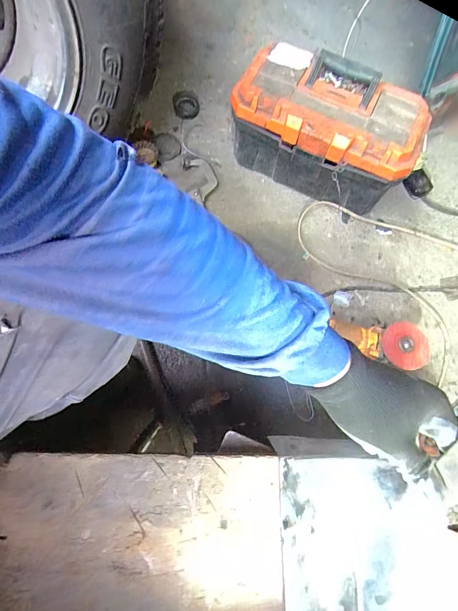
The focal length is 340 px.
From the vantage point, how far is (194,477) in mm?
355

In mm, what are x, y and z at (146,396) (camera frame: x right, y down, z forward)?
(-160, 176, 654)

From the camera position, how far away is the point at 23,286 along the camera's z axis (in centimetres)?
22.6

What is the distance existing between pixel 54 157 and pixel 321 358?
0.742 feet

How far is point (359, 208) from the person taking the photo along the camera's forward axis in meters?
0.798

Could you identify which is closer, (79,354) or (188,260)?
(188,260)

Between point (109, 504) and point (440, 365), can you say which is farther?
point (440, 365)

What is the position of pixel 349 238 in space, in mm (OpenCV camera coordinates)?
(289, -161, 806)

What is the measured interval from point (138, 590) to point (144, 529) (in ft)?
0.164

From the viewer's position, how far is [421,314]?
0.739m

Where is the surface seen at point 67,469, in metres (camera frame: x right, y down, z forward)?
(-0.169, 0.171, 0.353)

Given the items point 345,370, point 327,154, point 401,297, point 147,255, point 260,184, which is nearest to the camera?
point 147,255

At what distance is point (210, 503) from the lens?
1.146 feet

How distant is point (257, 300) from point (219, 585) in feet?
0.940

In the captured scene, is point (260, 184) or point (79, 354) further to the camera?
point (260, 184)

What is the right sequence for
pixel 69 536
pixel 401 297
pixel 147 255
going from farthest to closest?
pixel 401 297 → pixel 69 536 → pixel 147 255

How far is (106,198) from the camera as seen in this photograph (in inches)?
7.77

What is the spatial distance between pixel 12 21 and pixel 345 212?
28.87 inches

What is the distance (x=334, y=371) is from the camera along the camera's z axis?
10.91 inches

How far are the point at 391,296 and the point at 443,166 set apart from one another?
17.11 inches

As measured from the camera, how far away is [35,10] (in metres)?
0.505

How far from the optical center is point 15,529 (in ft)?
1.101

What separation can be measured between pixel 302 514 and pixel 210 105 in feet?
3.065
